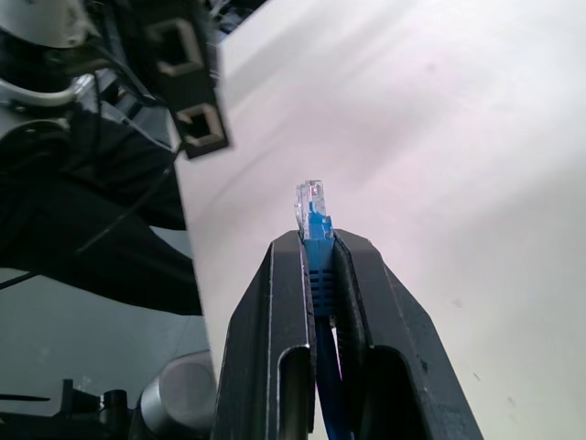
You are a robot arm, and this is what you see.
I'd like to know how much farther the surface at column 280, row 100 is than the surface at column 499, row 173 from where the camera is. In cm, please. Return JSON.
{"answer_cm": 16.0}

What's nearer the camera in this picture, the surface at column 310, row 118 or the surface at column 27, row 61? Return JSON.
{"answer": "surface at column 27, row 61"}

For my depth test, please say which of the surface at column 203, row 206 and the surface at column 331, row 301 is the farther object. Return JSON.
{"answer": "surface at column 203, row 206"}

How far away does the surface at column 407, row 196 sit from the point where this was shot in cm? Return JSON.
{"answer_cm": 20.7}

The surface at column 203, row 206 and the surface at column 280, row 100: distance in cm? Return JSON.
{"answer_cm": 12.4}

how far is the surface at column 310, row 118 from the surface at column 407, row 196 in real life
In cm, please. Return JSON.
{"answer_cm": 12.6}

